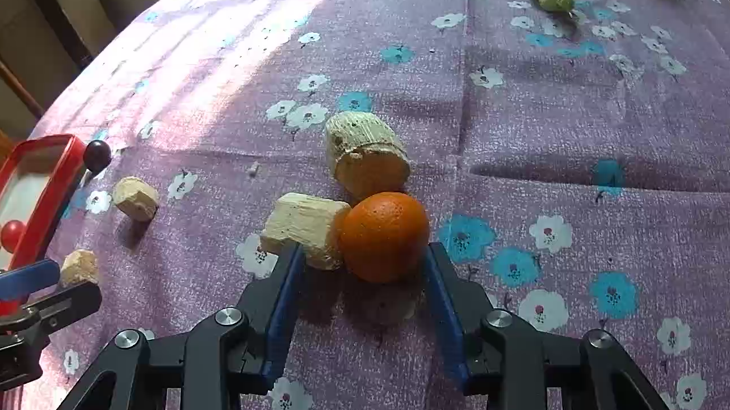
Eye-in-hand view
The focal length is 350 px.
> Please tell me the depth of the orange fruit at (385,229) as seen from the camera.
roughly 12.1 centimetres
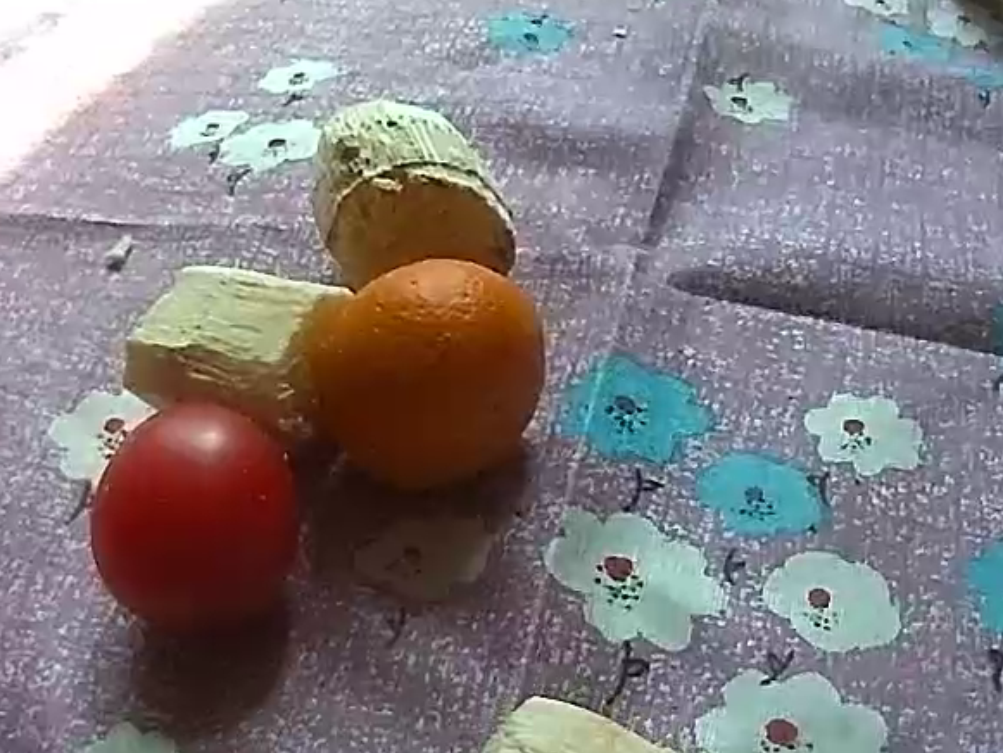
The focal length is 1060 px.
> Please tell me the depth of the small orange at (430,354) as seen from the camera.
roughly 15.2 centimetres
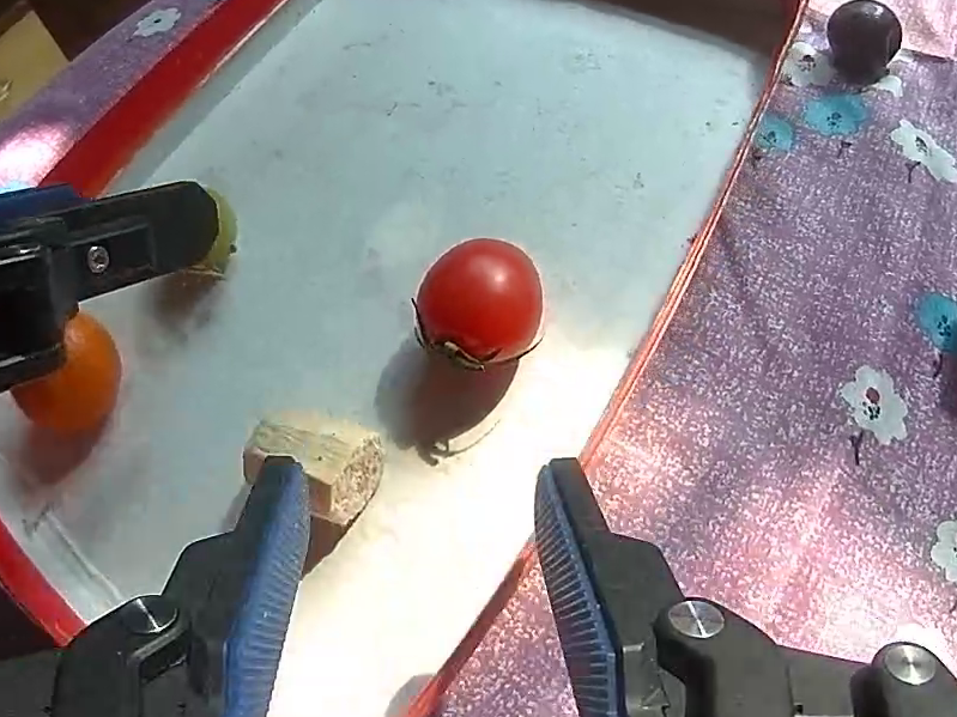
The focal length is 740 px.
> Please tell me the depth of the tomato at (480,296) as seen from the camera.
roughly 17.3 centimetres
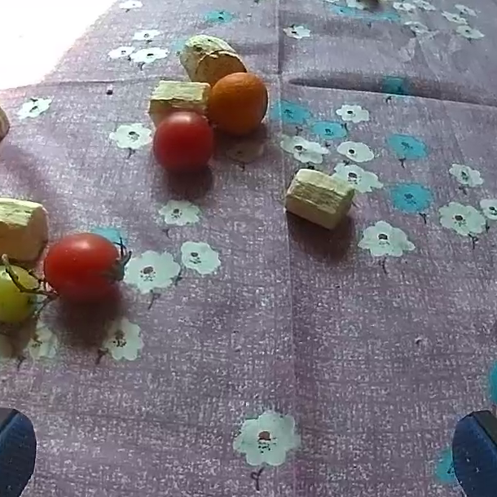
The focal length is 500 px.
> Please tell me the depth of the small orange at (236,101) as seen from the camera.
roughly 26.2 centimetres
